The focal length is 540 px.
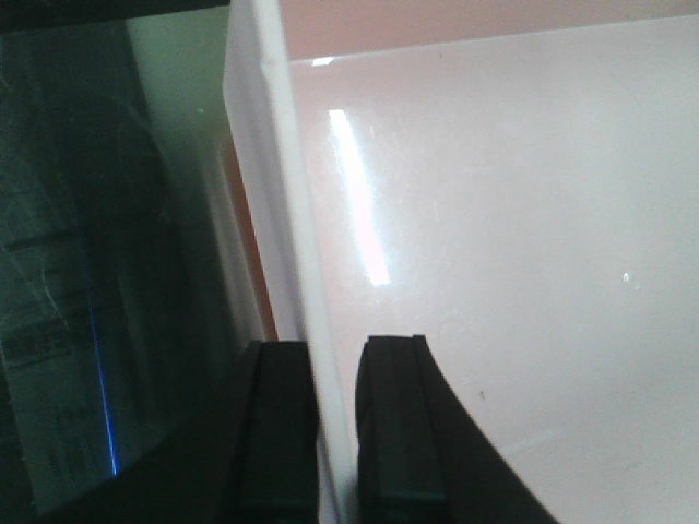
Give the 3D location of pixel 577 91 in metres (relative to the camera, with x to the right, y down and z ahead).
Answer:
(0.103, -0.063, 0.232)

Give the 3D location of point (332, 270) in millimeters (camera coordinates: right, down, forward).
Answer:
(-1, 12, 201)

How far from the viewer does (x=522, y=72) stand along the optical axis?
22.4cm

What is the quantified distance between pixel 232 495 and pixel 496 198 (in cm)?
18.0

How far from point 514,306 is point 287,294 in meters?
0.120

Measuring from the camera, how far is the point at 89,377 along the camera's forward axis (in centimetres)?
19.6

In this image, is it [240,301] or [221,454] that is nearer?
[221,454]

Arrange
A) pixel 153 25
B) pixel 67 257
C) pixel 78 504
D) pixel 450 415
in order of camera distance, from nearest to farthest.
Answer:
pixel 78 504
pixel 450 415
pixel 67 257
pixel 153 25

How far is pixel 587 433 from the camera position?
0.213m

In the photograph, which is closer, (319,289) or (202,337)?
(319,289)

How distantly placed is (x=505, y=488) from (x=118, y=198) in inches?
7.11

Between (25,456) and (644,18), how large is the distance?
30.9 centimetres

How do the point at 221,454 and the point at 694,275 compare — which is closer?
the point at 221,454

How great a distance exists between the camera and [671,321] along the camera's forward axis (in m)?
0.235

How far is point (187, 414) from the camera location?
204mm

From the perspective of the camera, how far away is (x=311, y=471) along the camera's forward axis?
2.99 inches

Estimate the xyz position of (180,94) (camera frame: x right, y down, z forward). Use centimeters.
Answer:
(-6.4, -5.9, 22.1)

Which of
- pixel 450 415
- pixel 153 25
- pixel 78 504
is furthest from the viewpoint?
pixel 153 25

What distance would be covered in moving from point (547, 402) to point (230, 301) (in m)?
0.131

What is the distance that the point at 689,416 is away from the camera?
0.228m

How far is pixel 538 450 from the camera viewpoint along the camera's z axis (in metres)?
0.207

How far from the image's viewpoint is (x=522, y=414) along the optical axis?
0.209 metres

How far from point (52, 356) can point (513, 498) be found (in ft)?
0.585
